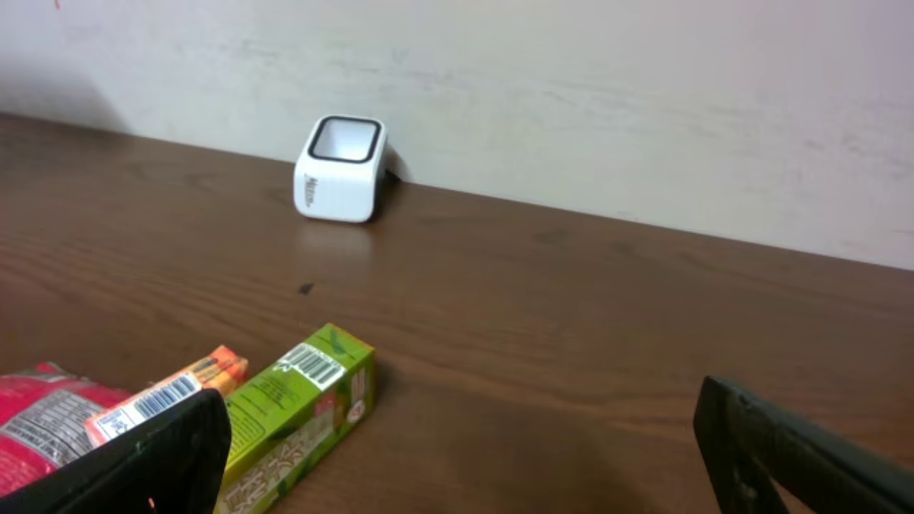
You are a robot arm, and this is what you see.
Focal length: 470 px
Vector, fingertips to the barcode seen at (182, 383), camera axes x right, y down, z forward, cm. -> (-13.6, 3.0, 13.6)
